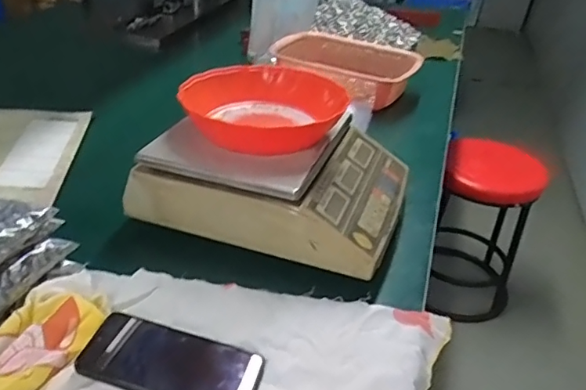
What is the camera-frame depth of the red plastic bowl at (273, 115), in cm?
67.7
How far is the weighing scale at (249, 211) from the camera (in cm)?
71.3
